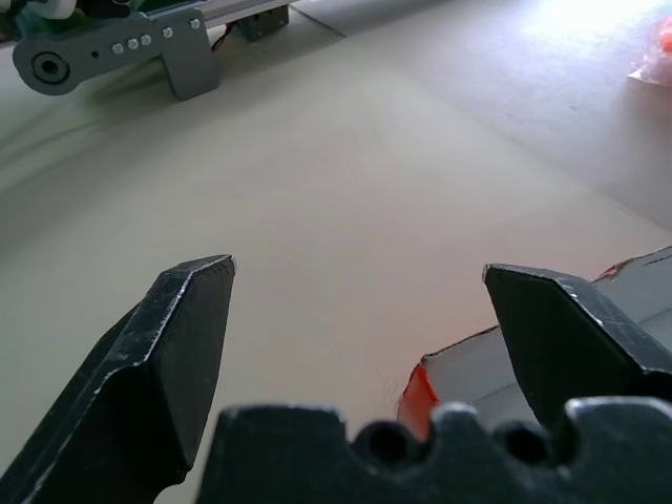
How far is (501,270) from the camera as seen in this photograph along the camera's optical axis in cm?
9.5

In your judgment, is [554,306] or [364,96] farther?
[364,96]

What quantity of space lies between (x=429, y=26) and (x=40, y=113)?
330 mm

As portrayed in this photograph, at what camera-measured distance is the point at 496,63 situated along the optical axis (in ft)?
1.063

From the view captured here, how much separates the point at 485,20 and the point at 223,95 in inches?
9.65

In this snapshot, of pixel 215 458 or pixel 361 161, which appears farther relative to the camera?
pixel 361 161

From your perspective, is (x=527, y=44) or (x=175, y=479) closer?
(x=175, y=479)

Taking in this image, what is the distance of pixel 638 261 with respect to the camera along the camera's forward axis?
0.137 metres

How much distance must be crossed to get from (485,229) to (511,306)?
141 mm

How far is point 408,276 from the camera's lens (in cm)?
20.6

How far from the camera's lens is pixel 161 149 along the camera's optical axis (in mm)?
277

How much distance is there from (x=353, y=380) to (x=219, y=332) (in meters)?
0.098

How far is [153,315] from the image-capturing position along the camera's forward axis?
0.214 feet

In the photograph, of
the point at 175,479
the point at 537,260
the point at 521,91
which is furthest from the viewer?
the point at 521,91

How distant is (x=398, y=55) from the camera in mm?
338

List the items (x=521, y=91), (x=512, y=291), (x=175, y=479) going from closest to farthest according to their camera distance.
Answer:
1. (x=175, y=479)
2. (x=512, y=291)
3. (x=521, y=91)

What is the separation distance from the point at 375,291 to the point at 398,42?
9.91 inches

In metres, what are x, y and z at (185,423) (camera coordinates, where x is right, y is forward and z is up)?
(-0.024, 0.066, -0.029)

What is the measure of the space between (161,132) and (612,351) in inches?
11.65

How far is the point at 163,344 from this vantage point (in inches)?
2.40

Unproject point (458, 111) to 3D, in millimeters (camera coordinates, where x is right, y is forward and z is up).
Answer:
(88, 288, 97)

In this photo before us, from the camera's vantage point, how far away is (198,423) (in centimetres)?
7.3

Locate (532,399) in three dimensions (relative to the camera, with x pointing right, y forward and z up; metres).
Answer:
(0.041, 0.084, -0.031)
